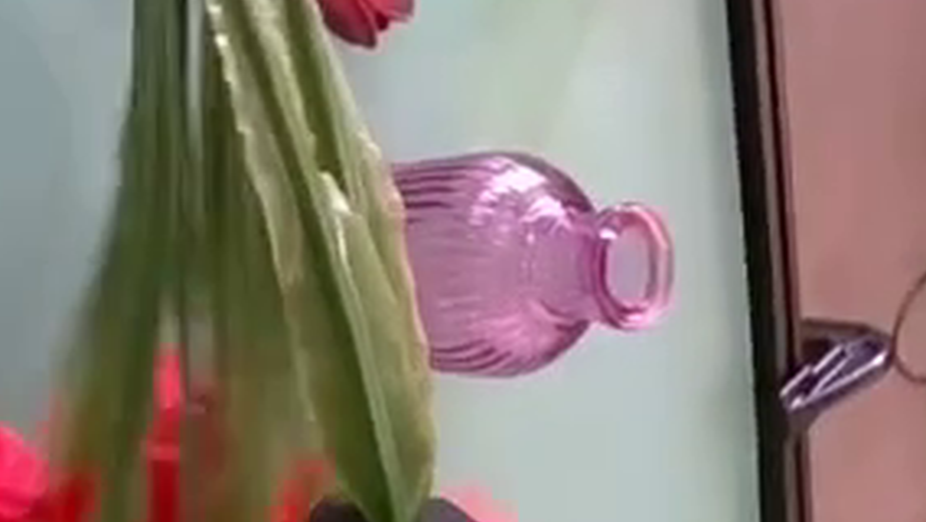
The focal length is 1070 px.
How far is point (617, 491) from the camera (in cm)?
44.9
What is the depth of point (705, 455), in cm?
47.9
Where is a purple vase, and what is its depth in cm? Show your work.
Location: (539, 265)
Opposite edges: (523, 156), (559, 355)
Apparent size = √((559 − 523)² + (355 − 156)²) = 202 px
Real size ≈ 5.2 cm
Depth = focal length × real size / apparent size = 1070 × 5.2 / 202 = 27.5 cm
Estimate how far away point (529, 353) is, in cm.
27.7
